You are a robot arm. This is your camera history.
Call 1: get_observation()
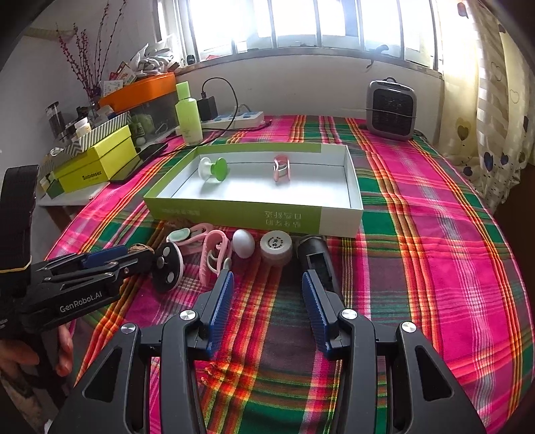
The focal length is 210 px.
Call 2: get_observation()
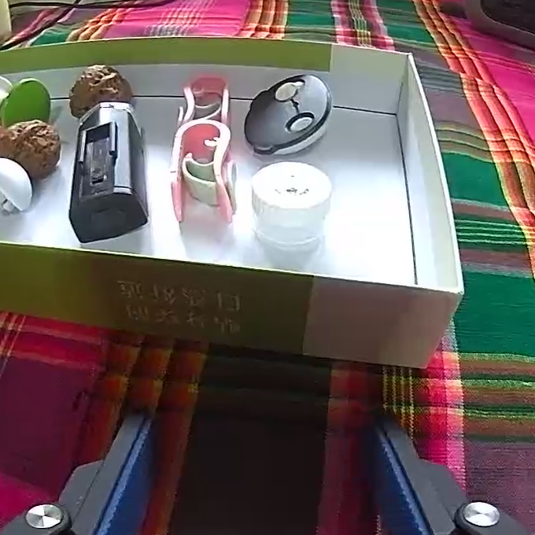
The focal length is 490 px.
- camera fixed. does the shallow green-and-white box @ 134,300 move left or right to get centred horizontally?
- right
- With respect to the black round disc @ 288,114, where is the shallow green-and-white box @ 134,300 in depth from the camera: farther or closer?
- closer
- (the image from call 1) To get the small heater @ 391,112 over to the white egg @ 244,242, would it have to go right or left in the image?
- left
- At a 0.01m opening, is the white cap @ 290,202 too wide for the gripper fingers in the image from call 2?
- yes
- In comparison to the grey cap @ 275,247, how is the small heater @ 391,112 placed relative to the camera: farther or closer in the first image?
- farther
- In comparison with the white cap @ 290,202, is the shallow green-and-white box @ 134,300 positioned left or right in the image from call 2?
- left
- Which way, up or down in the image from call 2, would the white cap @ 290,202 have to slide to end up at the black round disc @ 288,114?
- up
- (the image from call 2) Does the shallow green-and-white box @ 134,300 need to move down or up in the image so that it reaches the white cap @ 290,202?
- up
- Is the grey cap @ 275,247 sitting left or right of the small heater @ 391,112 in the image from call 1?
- left
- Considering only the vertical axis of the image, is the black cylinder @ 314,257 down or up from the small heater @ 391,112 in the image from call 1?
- down
